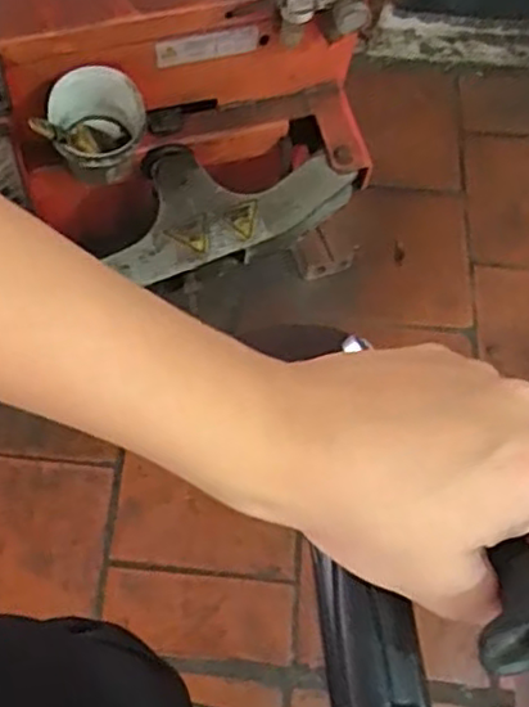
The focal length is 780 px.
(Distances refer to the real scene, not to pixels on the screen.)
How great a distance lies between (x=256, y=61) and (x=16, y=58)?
33.0cm

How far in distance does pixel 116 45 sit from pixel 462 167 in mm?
837

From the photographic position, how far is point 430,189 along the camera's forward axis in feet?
5.186

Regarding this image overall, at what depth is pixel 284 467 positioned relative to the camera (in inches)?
9.67

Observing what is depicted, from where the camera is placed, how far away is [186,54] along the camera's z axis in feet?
3.341

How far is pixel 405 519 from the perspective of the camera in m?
0.253

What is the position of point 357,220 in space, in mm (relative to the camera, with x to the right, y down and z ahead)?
(180, -267, 1602)

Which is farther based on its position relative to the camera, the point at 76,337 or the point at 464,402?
the point at 464,402

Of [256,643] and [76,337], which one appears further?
[256,643]

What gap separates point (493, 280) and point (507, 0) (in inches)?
30.42

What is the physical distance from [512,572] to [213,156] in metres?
0.992

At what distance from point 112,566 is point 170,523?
11.4cm

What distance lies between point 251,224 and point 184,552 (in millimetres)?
539

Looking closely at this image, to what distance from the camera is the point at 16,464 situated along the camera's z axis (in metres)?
1.261

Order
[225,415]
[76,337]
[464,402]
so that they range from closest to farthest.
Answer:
1. [76,337]
2. [225,415]
3. [464,402]

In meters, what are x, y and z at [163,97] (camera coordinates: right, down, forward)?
(-0.143, -0.359, 1.083)

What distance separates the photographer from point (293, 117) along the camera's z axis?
1174mm

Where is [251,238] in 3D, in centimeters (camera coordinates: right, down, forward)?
(-2.1, -15.7, 107.1)

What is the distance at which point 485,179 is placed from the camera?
159.2 cm

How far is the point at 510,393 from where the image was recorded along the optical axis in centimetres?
27.0

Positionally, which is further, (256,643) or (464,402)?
(256,643)

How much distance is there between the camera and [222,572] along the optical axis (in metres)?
1.257

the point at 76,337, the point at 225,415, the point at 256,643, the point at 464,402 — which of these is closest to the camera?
the point at 76,337
